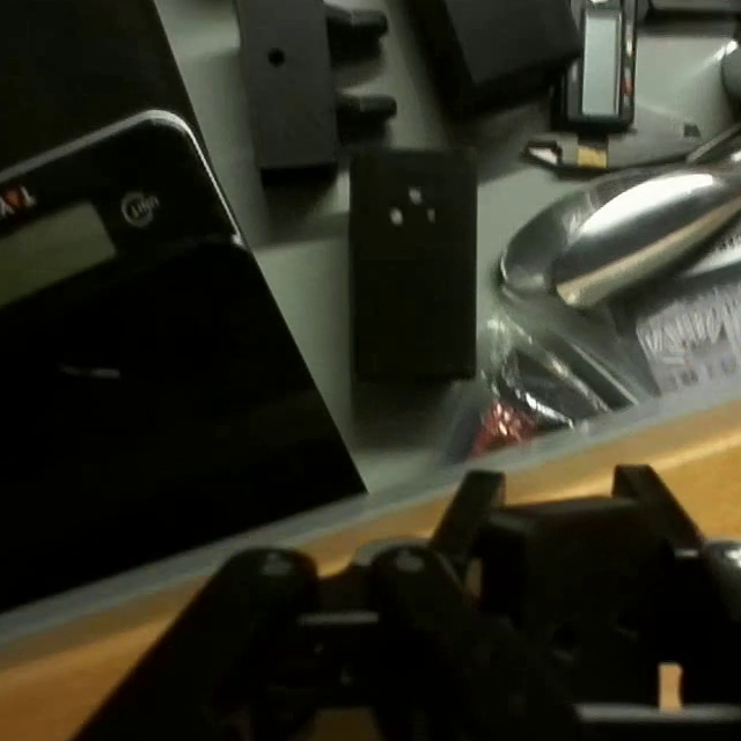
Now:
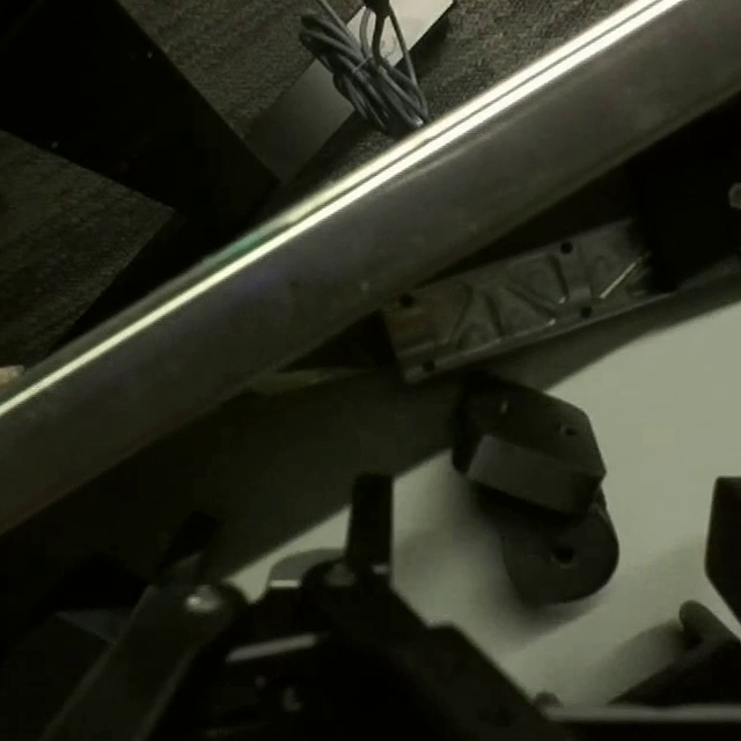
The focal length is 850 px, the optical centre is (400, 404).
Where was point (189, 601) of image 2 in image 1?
on the gripper
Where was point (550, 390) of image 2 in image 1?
out of view
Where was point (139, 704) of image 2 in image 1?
on the gripper
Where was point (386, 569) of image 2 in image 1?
on the gripper
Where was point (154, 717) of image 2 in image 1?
on the gripper
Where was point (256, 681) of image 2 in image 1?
on the gripper
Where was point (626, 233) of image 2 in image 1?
out of view
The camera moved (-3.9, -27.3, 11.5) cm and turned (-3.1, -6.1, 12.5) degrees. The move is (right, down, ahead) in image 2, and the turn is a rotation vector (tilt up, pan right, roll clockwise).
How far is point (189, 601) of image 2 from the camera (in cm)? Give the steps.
Same point in image 1: it moves with the camera, so can't triangulate
Estimated depth ≈ 11.2 cm
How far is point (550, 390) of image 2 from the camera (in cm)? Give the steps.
Same point in image 1: out of view, so can't triangulate
Estimated depth ≈ 20.4 cm
